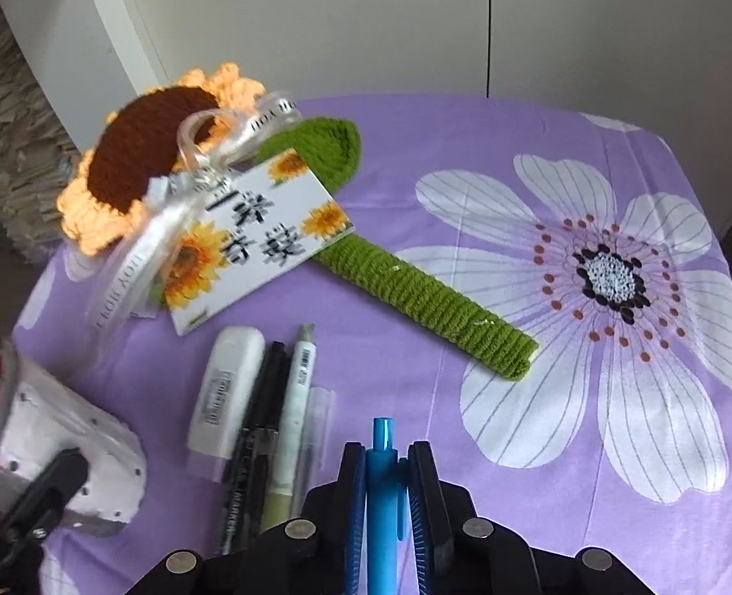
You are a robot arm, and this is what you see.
Is the blue pen @ (382, 560) set back farther from the camera than the purple flowered cloth @ (579, 490)? (yes/no) no
How far back from the lens is the eraser @ (227, 398) in cm? 17.0 centimeters
how far behind the point at (532, 378), depth-wise, is the point at (454, 194) in cm? 7.8 centimeters
Tell me the distance from the camera to the point at (225, 527). [cm] 14.0 centimeters
Tell me how far it is between the purple flowered cloth @ (579, 490) and the blue pen @ (382, 560). [cm] 9.5 centimeters
depth from camera for the point at (291, 343)
[cm] 20.0 centimeters
Tell me which of the point at (627, 218) and the point at (384, 274) sits nearer to the lens. the point at (384, 274)
